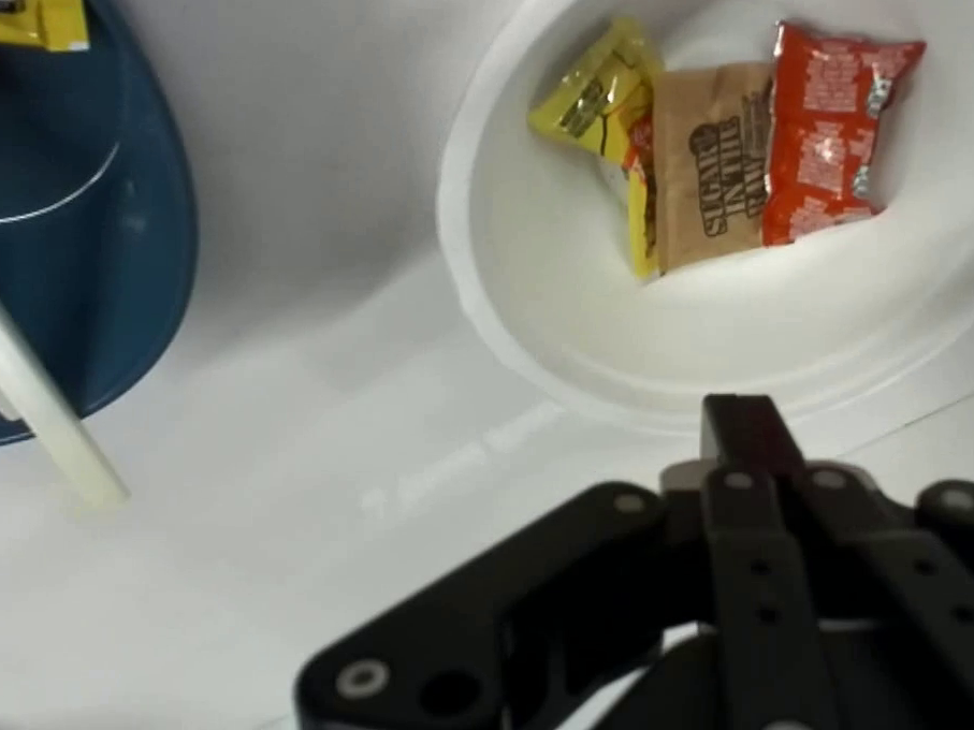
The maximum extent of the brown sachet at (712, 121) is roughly 6cm.
